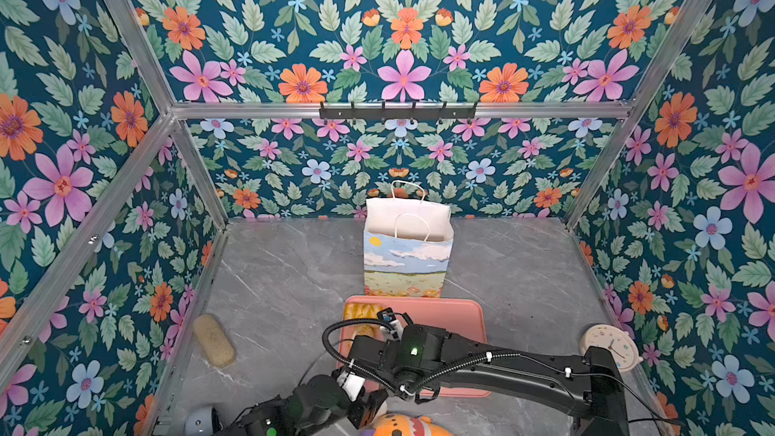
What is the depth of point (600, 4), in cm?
76.4
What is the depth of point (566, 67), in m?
0.877
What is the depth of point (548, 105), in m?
0.952
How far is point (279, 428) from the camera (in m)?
0.589
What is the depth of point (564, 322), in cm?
99.1
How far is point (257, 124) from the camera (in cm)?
99.8
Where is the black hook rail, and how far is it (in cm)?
(325, 113), 93.6 cm
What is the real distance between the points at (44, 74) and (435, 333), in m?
0.775
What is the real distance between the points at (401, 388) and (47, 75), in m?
0.782
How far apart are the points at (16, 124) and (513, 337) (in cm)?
109.3
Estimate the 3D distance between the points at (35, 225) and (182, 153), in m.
0.484
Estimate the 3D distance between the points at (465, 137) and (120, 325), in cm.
98.3
